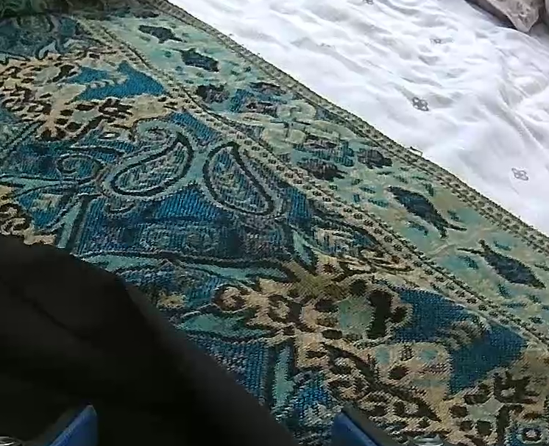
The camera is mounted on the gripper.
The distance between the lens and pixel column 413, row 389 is 7.1 in.
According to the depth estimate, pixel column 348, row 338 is 7.5 in from the camera.
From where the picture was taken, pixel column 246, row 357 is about 7.0 in away.
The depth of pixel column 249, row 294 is 7.7 in.
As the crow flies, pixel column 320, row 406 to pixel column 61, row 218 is 4.8 in.
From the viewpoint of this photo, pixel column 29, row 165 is 8.9 in away.
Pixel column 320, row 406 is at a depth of 6.6 in.
